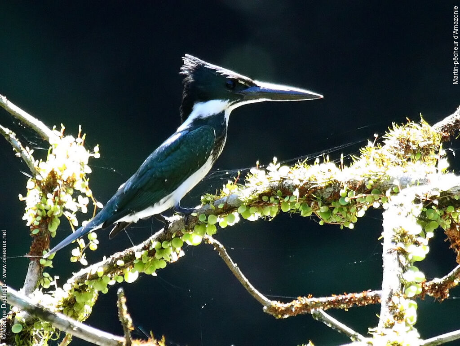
Looking through the camera, the thin branch near (300,302) is about 65.0 cm away.
Measured from the camera, the kingfisher is 67.6 cm away.
Measured across, the thin branch near (300,302) comes to 1.4 cm.
